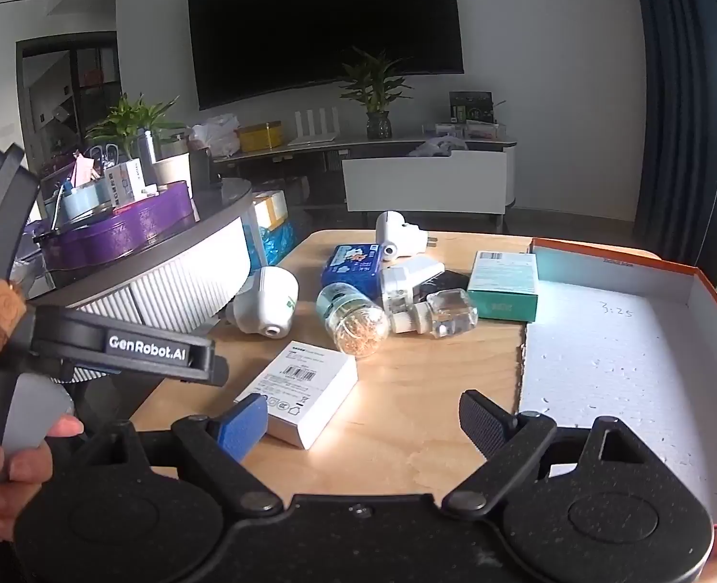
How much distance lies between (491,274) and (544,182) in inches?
54.84

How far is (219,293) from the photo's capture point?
669 mm

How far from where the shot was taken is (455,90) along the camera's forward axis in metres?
1.315

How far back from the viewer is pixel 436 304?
11.47 inches

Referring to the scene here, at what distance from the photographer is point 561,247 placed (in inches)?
13.43

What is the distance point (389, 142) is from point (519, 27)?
81.4 cm

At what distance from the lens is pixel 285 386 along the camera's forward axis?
0.747 ft

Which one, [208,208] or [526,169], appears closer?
[208,208]

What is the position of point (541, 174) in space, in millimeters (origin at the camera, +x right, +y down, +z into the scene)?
(816, -539, 1402)

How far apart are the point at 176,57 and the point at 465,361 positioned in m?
2.070

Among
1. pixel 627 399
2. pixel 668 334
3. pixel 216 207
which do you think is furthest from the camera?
pixel 216 207

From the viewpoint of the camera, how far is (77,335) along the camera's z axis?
97mm

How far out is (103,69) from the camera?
5.071ft

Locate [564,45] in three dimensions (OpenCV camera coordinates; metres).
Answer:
(0.857, -1.058, 1.057)

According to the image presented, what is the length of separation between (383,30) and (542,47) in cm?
67.5

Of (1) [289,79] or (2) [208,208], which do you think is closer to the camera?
(2) [208,208]

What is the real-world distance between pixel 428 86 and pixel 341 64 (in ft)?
1.239

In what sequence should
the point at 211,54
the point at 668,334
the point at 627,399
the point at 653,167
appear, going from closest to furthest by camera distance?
the point at 627,399 → the point at 668,334 → the point at 653,167 → the point at 211,54

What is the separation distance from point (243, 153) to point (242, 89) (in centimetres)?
36.7

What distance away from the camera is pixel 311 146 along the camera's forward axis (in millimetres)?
1345

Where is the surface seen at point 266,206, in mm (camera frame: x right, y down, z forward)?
(-335, -312, 1263)

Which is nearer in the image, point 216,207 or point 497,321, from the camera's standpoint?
point 497,321

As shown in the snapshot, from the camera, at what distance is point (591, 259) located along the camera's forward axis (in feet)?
1.075
